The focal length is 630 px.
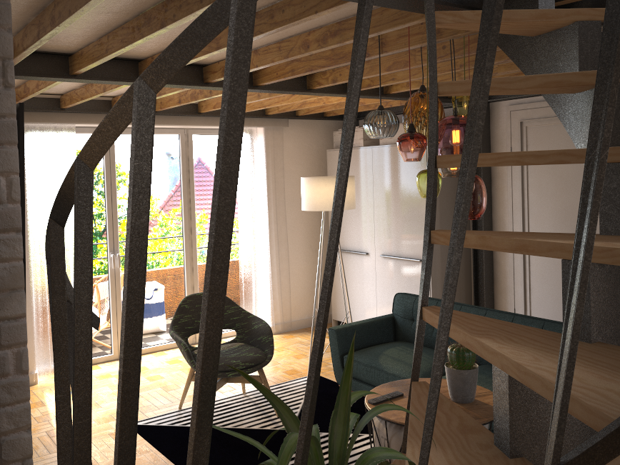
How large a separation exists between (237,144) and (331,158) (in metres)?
5.96

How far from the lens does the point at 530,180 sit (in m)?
5.63

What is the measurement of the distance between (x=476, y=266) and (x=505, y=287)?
319mm

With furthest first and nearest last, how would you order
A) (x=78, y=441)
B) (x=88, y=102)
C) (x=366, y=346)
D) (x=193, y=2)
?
(x=88, y=102) > (x=366, y=346) > (x=193, y=2) > (x=78, y=441)

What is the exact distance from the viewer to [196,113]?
6155 mm

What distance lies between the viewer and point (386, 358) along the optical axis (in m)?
4.44

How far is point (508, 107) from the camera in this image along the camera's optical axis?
5.72 m

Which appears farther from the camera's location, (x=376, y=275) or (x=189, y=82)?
(x=376, y=275)

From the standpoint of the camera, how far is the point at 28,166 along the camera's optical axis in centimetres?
536

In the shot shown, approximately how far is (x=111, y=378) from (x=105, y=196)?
170cm

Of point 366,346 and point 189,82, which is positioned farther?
point 366,346

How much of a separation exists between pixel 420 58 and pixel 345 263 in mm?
3444

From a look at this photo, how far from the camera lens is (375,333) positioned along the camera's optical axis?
4.97 m

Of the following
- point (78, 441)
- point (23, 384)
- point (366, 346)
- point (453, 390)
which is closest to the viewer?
point (78, 441)

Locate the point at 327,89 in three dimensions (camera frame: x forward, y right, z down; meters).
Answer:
(4.83, 0.14, -1.10)

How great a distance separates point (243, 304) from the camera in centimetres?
669

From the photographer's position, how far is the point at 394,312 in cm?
509

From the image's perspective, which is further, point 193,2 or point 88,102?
point 88,102

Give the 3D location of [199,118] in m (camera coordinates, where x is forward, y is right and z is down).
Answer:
(6.21, -1.10, -1.13)

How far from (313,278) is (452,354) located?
13.8ft

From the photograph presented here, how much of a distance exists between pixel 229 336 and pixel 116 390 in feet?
5.84

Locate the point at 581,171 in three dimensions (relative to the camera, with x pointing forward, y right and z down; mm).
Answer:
(5247, 2237, -509)

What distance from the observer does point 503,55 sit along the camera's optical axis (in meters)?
3.77
